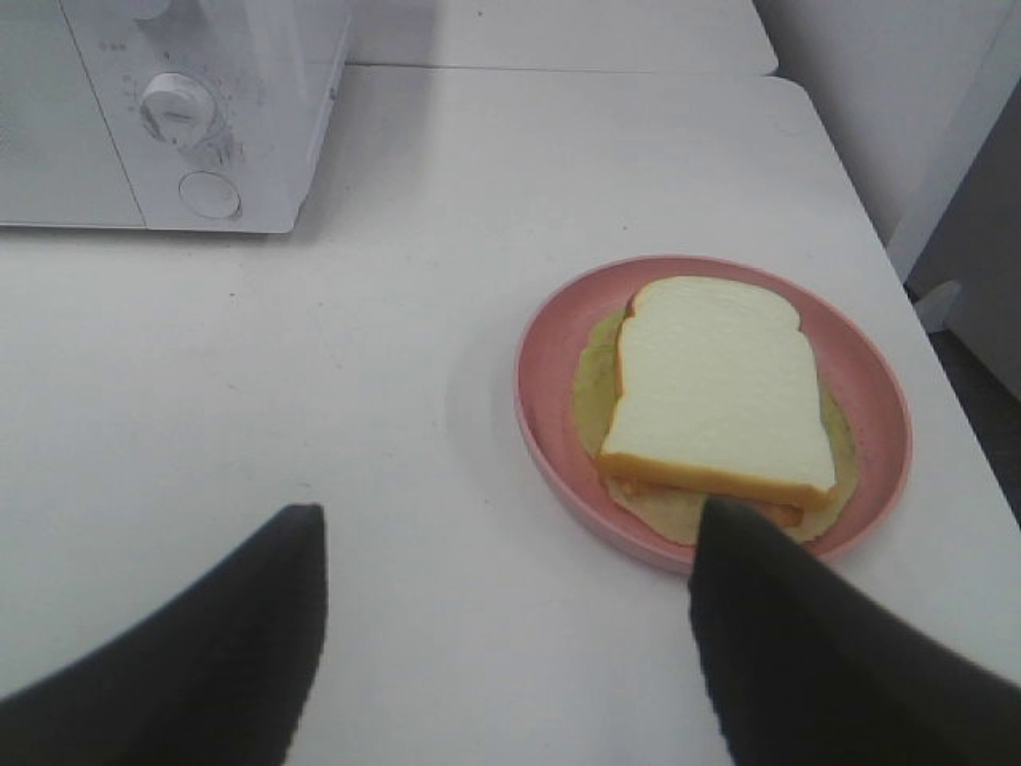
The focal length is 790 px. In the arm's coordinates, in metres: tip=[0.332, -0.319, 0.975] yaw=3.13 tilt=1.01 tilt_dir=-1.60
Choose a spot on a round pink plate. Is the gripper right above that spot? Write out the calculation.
Round pink plate: pixel (543, 418)
Spot straight below the gripper: below the image
Error right in the image ≈ 0.033 m
Error up in the image ≈ 0.181 m
Image right, in the arm's axes = (cos(yaw), sin(yaw)) = (cos(3.13), sin(3.13)) = (-1.000, 0.012)
Image up, in the arm's axes = (-sin(yaw), cos(yaw)) = (-0.012, -1.000)
Move = error right * image right + error up * image up = 0.033 * (-1.000, 0.012) + 0.181 * (-0.012, -1.000) = (-0.035, -0.181) m
Goal = tip + move = (0.332, -0.319) + (-0.035, -0.181) = (0.297, -0.500) m
Length of the move = sqrt((-0.035)^2 + (-0.181)^2) = 0.184 m
Lined up (within 0.02 m)? 0.184 >= 0.02, so no
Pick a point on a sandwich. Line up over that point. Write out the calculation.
Sandwich: pixel (718, 385)
Spot straight below the gripper: below the image
Error right in the image ≈ 0.117 m
Error up in the image ≈ 0.178 m
Image right, in the arm's axes = (cos(yaw), sin(yaw)) = (cos(3.13), sin(3.13)) = (-1.000, 0.012)
Image up, in the arm's axes = (-sin(yaw), cos(yaw)) = (-0.012, -1.000)
Move = error right * image right + error up * image up = 0.117 * (-1.000, 0.012) + 0.178 * (-0.012, -1.000) = (-0.119, -0.177) m
Goal = tip + move = (0.332, -0.319) + (-0.119, -0.177) = (0.213, -0.496) m
Length of the move = sqrt((-0.119)^2 + (-0.177)^2) = 0.213 m
Already lined up (within 0.02 m)? 0.213 >= 0.02, so no
